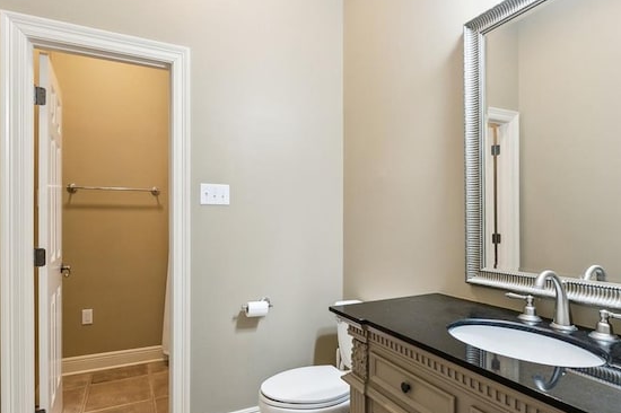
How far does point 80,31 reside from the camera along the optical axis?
1.56m

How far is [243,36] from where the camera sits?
1.93 meters

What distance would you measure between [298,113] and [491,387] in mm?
1691

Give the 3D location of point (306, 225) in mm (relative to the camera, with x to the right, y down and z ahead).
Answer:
(-25, 113, 2075)

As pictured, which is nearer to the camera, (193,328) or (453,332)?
(453,332)

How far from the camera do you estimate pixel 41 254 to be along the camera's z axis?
1.53 metres

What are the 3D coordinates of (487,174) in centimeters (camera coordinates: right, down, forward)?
(66, -12, 134)

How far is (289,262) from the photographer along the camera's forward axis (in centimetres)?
202

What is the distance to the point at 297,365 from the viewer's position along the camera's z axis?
2.02m

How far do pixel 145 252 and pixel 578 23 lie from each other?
2887 millimetres

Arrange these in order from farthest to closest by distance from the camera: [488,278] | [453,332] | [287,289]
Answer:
[287,289] > [488,278] > [453,332]

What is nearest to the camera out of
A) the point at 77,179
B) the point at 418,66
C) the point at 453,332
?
the point at 453,332

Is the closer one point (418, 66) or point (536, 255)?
point (536, 255)

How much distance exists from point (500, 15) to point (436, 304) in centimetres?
107

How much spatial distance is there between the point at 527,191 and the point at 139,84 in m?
2.80

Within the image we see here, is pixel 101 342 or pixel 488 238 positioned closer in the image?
pixel 488 238

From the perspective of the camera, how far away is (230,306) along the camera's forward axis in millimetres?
1845

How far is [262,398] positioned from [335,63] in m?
1.88

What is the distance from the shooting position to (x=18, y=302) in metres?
1.42

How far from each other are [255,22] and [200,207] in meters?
1.07

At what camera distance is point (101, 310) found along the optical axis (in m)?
2.63

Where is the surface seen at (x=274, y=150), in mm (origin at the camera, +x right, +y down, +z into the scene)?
(-203, -314, 1992)

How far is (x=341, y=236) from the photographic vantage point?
2.18 metres
